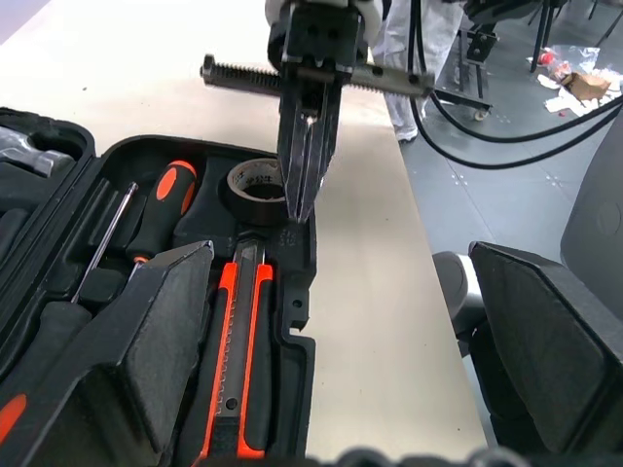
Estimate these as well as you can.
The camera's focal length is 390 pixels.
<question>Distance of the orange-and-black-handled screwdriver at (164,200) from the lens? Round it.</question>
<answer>about 23 centimetres</answer>
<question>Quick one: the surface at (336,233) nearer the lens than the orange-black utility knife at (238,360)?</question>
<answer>no</answer>
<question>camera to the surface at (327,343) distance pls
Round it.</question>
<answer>about 22 centimetres</answer>
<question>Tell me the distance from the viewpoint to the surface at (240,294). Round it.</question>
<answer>about 20 centimetres</answer>
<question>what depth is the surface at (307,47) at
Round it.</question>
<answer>about 18 centimetres</answer>
